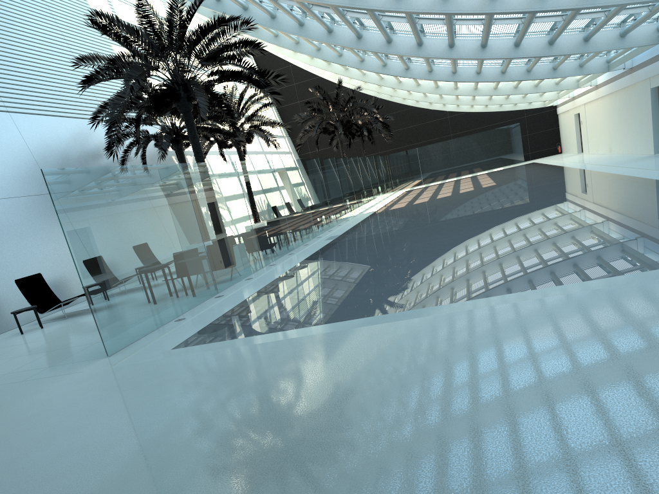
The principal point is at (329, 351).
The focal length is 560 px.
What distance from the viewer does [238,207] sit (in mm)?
13343

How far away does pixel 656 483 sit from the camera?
259cm

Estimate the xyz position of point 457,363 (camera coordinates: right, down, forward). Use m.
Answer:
(1.06, 0.10, 4.65)

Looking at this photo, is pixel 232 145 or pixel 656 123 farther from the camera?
pixel 232 145

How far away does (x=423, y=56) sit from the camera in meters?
17.3

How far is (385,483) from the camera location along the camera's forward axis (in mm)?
3122

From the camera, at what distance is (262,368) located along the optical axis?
5.80 metres

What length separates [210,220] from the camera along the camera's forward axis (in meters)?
11.8

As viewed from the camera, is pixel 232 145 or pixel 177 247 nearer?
pixel 177 247

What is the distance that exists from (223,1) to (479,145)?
25539mm

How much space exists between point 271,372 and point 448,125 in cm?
3965

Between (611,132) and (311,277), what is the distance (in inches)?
848

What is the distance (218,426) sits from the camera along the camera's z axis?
451 centimetres

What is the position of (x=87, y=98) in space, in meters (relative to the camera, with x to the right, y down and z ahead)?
(-8.78, -9.19, 20.34)

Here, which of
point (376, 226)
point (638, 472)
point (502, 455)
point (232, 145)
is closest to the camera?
point (638, 472)

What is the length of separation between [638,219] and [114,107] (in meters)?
11.1

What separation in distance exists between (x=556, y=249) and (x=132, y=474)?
272 inches

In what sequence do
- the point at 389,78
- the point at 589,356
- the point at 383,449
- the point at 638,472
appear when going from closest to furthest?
the point at 638,472
the point at 383,449
the point at 589,356
the point at 389,78

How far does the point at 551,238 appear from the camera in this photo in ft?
30.7

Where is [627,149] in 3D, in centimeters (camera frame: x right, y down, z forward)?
(1262, -856, 2380)

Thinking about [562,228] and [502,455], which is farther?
[562,228]

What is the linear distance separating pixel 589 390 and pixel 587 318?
5.19 ft

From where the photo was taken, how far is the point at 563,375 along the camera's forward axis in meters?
3.94
